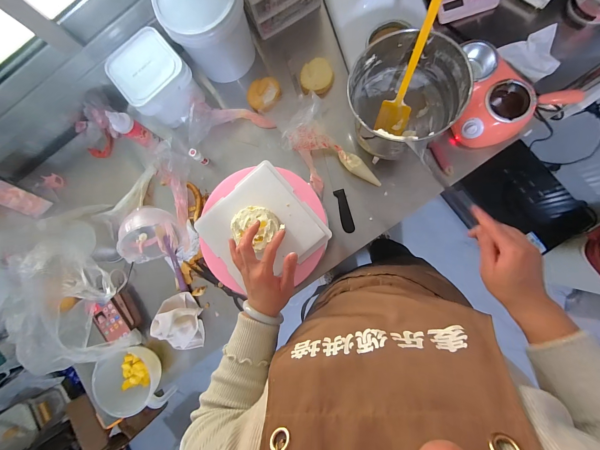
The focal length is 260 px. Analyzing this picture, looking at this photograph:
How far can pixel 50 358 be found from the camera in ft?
2.13

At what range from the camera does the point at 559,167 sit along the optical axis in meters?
1.04

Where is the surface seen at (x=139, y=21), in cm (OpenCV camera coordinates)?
(-44.5, -56.7, 72.1)

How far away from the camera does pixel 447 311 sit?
324 millimetres

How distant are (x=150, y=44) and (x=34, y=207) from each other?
56.6 cm

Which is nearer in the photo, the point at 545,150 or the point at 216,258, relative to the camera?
the point at 216,258

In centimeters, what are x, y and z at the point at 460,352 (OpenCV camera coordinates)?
(17.0, 13.5, 27.4)

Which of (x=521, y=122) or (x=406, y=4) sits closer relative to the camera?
(x=521, y=122)

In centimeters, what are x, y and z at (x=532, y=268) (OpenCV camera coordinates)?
(31.4, 5.9, 35.1)

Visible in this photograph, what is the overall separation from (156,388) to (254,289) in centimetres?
47.9

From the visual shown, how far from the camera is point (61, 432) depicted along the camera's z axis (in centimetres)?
132.1

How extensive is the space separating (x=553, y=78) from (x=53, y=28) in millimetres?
1286

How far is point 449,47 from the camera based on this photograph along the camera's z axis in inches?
19.64

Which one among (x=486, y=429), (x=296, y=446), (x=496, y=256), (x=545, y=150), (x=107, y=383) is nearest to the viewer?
(x=486, y=429)

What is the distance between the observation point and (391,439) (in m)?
0.23

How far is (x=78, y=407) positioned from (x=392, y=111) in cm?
199.3

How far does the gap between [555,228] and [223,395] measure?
1485 millimetres

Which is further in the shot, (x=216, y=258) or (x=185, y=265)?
(x=185, y=265)

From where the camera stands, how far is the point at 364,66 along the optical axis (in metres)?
0.56

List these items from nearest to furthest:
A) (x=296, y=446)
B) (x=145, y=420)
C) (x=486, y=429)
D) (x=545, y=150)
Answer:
1. (x=486, y=429)
2. (x=296, y=446)
3. (x=545, y=150)
4. (x=145, y=420)

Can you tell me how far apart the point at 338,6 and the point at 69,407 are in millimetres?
2107

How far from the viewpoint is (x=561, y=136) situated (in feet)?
3.06

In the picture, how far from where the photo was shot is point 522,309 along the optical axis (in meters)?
0.35
